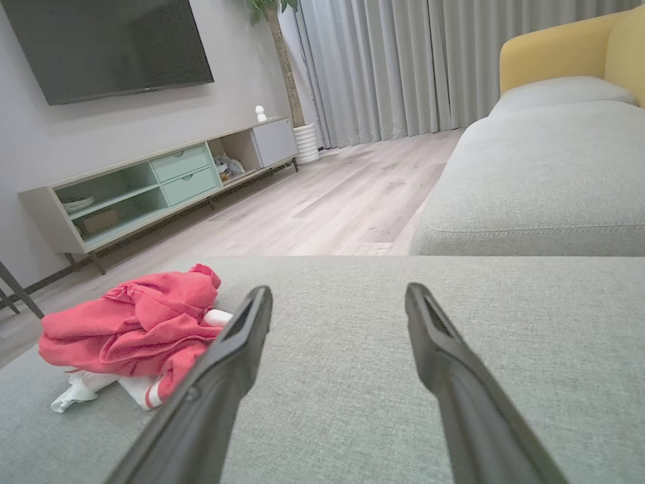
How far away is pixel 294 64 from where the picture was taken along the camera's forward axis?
3580 millimetres

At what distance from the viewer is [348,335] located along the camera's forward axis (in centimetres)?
26.4

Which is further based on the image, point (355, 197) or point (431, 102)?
point (431, 102)

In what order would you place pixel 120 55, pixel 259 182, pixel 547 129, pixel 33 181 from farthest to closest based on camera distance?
pixel 259 182 → pixel 120 55 → pixel 33 181 → pixel 547 129

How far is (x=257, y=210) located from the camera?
2227 mm

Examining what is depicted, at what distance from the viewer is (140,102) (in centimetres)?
225.1

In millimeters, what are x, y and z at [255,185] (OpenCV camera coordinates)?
(-594, -502, 3034)

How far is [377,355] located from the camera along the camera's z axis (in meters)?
0.234

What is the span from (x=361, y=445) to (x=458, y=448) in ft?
0.442

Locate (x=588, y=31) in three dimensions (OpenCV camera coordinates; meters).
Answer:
(1.594, -1.267, 1.952)

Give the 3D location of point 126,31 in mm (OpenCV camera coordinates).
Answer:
(-1173, -1262, 2080)

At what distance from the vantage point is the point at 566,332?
212mm

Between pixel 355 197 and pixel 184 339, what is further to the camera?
pixel 355 197

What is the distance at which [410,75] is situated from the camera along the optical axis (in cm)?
335.0

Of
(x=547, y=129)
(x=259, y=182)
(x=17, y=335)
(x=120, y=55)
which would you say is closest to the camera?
(x=547, y=129)

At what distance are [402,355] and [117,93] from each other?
2.405 metres

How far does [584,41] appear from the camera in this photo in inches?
77.75

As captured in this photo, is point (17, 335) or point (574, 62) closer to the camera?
point (17, 335)

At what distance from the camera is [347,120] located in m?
3.831

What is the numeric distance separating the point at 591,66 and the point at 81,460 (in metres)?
2.825

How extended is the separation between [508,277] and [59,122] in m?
2.351

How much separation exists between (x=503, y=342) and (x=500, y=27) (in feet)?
11.567

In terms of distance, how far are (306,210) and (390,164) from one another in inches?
37.48
